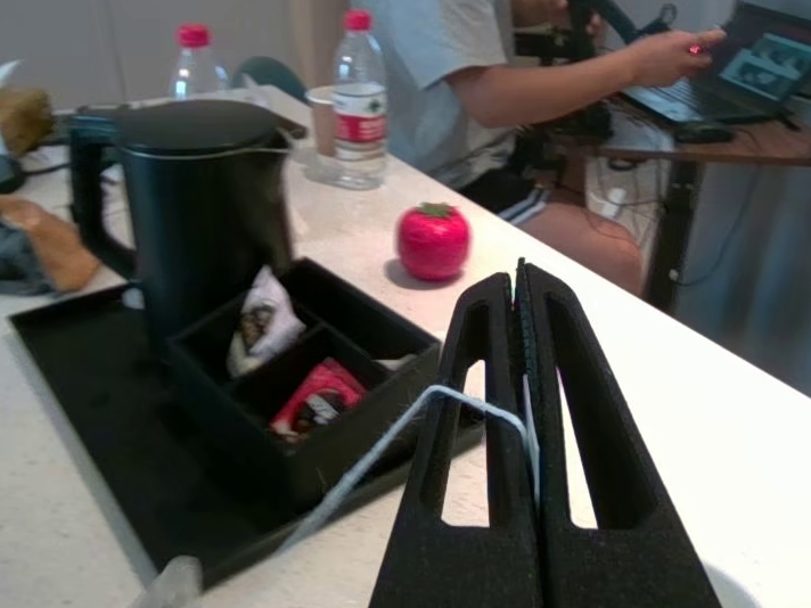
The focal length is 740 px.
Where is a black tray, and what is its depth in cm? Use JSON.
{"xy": [191, 509], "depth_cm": 46.8}
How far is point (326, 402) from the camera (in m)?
0.485
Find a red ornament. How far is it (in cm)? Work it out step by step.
Pixel: (434, 236)
Endpoints: (433, 204), (433, 281)
Apparent span = 281 - 204 = 77 px
Real span: about 7.5 cm
Depth = focal length * real span / apparent span = 740 * 7.5 / 77 = 72.1 cm
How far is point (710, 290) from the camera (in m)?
1.925
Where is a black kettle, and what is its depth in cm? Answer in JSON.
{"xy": [202, 147], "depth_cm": 51.2}
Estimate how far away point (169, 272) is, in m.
0.555
